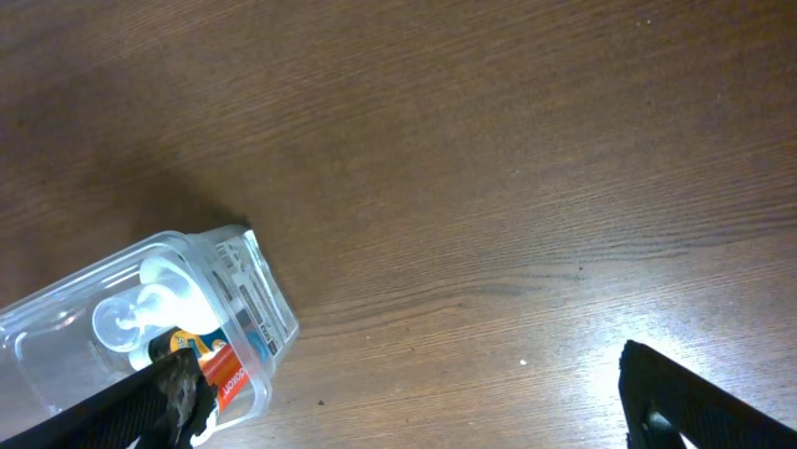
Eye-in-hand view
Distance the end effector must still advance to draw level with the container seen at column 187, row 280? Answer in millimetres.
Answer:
136 mm.
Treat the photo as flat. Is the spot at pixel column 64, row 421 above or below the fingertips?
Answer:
Below.
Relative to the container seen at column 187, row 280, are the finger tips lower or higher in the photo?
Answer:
Lower.
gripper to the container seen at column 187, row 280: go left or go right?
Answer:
Left.
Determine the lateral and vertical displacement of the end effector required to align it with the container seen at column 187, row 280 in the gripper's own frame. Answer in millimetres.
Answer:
128 mm left; 62 mm down.
